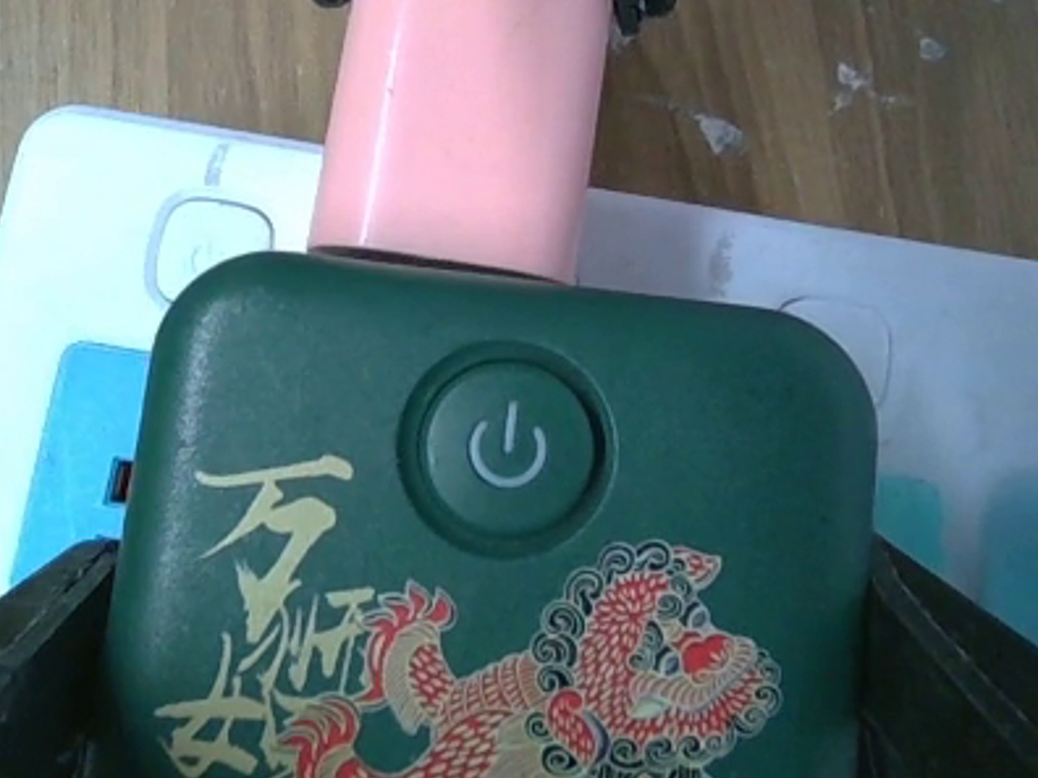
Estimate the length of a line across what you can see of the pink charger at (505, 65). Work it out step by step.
Actual span ≈ 2.5 cm
Edges: (346, 42), (600, 79)
Apparent span = √((600 - 346)² + (79 - 42)²) = 257 px
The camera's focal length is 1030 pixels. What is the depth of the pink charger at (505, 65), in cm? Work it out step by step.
Distance = focal length · actual span / apparent span = 1030 · 2.5 / 257 = 10.0 cm
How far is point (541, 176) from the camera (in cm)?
9.7
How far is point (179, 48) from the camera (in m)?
0.18
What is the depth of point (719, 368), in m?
0.08
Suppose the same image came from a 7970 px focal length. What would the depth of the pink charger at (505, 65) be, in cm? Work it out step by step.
Distance = focal length · actual span / apparent span = 7970 · 2.5 / 257 = 77.5 cm
